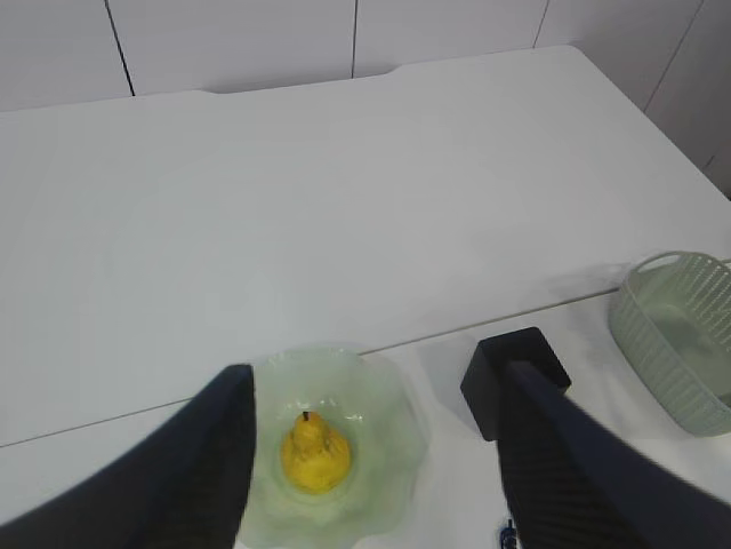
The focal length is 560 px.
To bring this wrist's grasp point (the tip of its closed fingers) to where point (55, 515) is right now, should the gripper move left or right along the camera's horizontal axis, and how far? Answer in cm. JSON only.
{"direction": "left", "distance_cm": 3.9}

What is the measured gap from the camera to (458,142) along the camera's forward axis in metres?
0.986

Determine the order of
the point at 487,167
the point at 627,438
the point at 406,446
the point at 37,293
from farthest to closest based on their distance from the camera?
the point at 487,167 → the point at 37,293 → the point at 627,438 → the point at 406,446

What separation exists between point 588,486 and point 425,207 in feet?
2.651

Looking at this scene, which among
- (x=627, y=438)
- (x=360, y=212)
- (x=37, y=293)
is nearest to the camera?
(x=627, y=438)

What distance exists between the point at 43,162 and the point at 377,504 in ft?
2.345

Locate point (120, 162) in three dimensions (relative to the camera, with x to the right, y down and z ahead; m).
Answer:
(-0.387, -0.145, 0.891)

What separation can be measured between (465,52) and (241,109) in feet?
1.559

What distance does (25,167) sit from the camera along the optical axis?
2.856 ft

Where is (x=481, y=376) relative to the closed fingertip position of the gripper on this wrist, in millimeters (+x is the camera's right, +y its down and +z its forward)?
(123, 100, 492)

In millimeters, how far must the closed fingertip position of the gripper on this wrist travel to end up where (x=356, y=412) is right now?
541

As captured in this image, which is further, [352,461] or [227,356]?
[227,356]

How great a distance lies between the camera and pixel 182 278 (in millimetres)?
758

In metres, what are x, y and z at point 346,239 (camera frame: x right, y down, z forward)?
(-0.029, -0.023, 0.823)

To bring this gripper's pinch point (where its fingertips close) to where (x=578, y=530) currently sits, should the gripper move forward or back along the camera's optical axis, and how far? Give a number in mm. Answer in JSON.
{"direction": "back", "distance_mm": 40}

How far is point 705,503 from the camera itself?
7.1 centimetres

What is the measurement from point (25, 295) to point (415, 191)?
56.3 centimetres

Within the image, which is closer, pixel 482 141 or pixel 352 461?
pixel 352 461

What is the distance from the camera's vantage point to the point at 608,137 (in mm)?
1023

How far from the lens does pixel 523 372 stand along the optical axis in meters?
0.113

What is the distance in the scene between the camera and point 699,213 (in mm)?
911

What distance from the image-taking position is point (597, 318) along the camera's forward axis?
76.3 cm

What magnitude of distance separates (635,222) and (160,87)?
833 mm

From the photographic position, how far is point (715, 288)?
28.90 inches

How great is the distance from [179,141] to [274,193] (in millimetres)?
200

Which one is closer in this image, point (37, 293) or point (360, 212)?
point (37, 293)

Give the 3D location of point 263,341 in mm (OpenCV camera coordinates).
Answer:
(-129, 108, 704)
